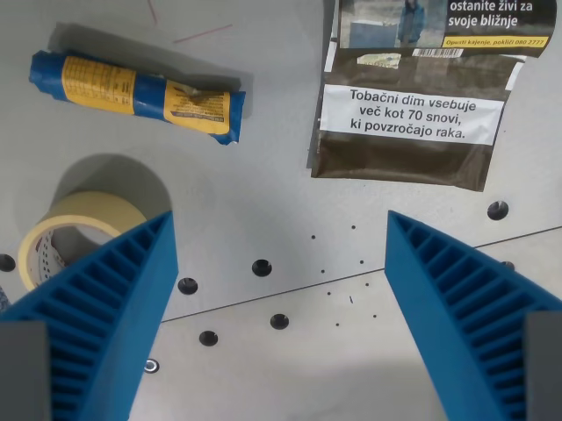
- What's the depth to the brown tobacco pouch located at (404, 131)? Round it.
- 42 cm
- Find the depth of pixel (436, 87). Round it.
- 41 cm
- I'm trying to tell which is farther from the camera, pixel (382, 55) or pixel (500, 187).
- Pixel (500, 187)
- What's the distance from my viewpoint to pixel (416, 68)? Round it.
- 40 cm
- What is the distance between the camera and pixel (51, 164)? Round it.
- 43 cm
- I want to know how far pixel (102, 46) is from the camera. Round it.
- 40 cm
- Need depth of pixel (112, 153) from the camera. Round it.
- 43 cm
